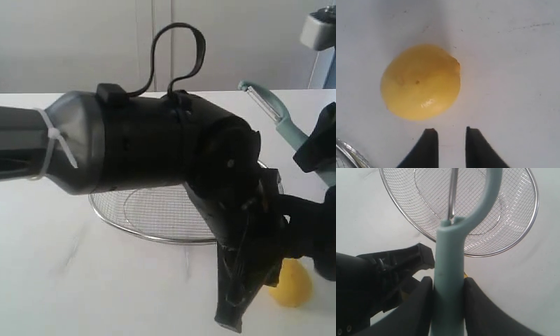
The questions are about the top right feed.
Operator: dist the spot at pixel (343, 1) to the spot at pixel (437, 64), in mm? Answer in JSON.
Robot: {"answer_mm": 146}
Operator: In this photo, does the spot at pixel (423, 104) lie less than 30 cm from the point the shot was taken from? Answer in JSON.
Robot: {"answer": true}
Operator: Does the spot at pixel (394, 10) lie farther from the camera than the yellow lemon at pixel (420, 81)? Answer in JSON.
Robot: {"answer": true}
